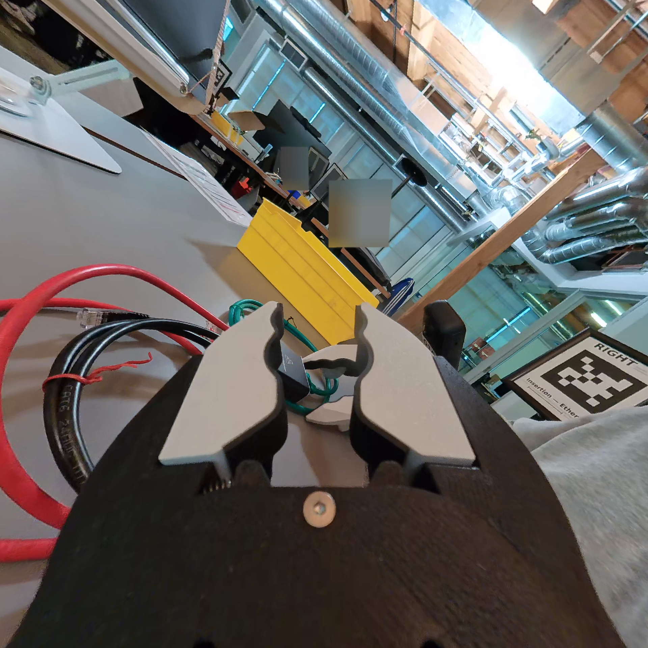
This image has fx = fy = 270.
Q1. How far does the camera sit from the surface at (317, 265), in inches? Leave out the unit.
A1. 18.4

Q2. How far is the yellow plastic bin seen at (301, 270) from where the picture was taken, in inches? Leave out the unit.
A2. 18.9

Q3. In the actual world, the yellow plastic bin seen at (301, 270) is how far from the surface at (9, 533), in inches? Leave out the unit.
A3. 16.7

Q4. Relative to the camera, is the surface at (569, 139) nearer than the surface at (9, 533)? Answer yes or no.
A4. No.

Q5. Give me the range from the camera to the surface at (645, 535). Measure in inches. Leave out the unit.
A5. 8.5

Q6. Is the surface at (503, 98) further back in the scene than the surface at (88, 100)? Answer yes or no.
A6. Yes.

